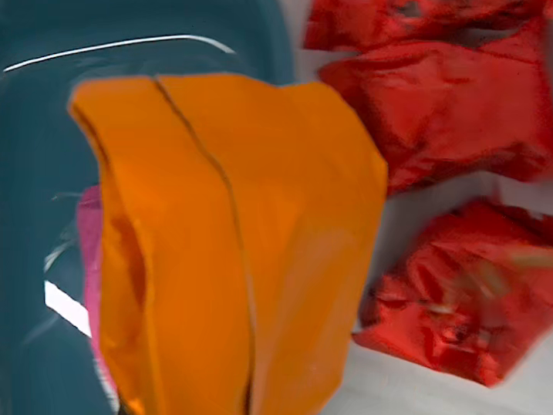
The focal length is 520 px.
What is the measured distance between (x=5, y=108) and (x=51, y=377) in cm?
11.8

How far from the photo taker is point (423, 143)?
0.605 ft

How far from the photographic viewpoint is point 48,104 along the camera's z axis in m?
0.228

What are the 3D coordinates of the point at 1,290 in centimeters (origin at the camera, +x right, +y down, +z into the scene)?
(-13.0, 3.6, 23.0)

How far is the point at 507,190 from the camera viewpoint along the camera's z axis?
0.692 feet

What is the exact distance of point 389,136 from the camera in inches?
7.41

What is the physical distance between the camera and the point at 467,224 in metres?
0.179

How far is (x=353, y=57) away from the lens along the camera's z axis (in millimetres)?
209

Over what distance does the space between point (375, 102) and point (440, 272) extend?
0.193ft

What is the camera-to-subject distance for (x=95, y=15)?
0.209 m

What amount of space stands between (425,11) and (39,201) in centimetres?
17.6

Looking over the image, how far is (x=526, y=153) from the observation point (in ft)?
0.608

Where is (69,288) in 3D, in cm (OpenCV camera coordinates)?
(-9.5, 3.5, 22.6)

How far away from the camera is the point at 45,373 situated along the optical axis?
0.227 metres

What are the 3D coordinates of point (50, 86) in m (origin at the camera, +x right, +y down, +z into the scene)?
(-0.104, -0.052, 0.228)

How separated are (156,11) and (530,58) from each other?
13.7cm

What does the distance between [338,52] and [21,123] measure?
0.145m
